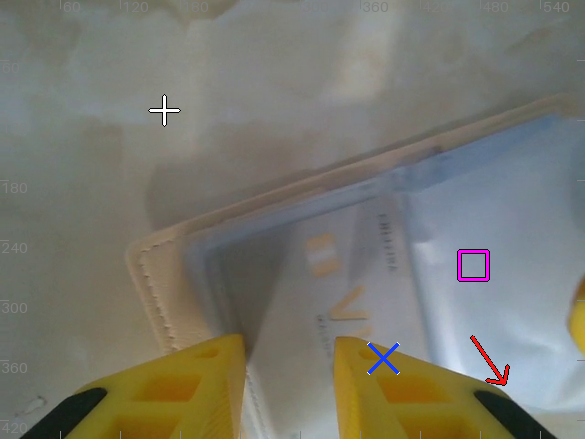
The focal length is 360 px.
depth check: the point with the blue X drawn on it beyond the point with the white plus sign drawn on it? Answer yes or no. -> No
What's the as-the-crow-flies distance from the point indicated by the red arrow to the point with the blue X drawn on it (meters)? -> 0.084
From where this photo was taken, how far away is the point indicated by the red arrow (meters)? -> 0.129
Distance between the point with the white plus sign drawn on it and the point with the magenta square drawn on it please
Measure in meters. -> 0.110
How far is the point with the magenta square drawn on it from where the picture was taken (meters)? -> 0.123
